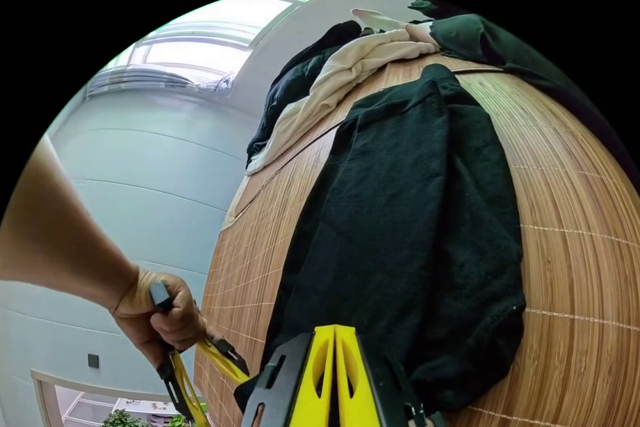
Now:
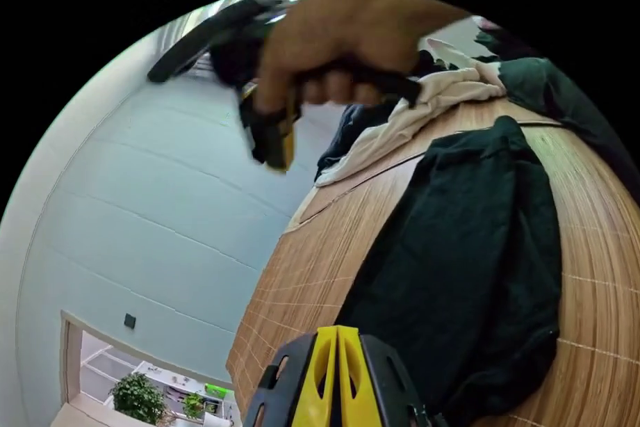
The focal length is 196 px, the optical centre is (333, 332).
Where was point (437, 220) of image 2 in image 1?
[358, 186]
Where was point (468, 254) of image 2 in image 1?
[396, 220]
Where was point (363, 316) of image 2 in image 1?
[295, 312]
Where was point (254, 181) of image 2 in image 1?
[186, 183]
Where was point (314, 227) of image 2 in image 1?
[247, 219]
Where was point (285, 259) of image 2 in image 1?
[226, 258]
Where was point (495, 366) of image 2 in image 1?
[448, 353]
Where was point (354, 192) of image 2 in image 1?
[280, 174]
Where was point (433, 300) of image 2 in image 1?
[362, 282]
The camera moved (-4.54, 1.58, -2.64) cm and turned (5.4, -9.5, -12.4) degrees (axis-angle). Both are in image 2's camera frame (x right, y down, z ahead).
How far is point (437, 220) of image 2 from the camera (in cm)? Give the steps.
In image 1: (358, 186)
Lens distortion: too large to triangulate
Depth ≈ 20.4 cm
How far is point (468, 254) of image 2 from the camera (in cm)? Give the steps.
In image 1: (396, 220)
Lens distortion: too large to triangulate
Depth ≈ 16.5 cm
